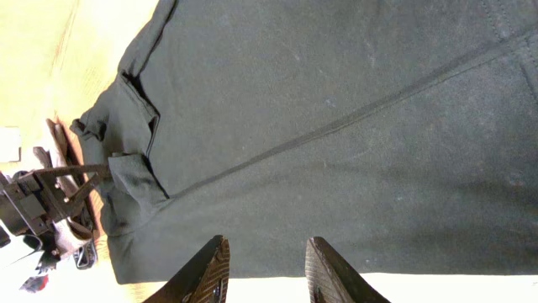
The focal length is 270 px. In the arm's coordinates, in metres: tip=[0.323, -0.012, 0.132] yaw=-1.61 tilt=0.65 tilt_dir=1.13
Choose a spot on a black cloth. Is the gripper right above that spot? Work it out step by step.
Black cloth: pixel (299, 119)
Spot straight below the gripper: (373, 169)
Gap right in the picture ≈ -0.066 m
Gap up in the picture ≈ 0.034 m
Picture right, in the arm's axes = (cos(yaw), sin(yaw)) = (cos(-1.61), sin(-1.61)) = (-0.039, -0.999)
Picture up, in the arm's axes = (-sin(yaw), cos(yaw)) = (0.999, -0.039)
Move = gap right * picture right + gap up * picture up = -0.066 * (-0.039, -0.999) + 0.034 * (0.999, -0.039) = (0.037, 0.065) m
Target = tip + move = (0.323, -0.012) + (0.037, 0.065) = (0.360, 0.053) m
Length of the move = sqrt(0.037^2 + 0.065^2) = 0.075 m
Lined up (within 0.02 m)? 0.075 >= 0.02, so no
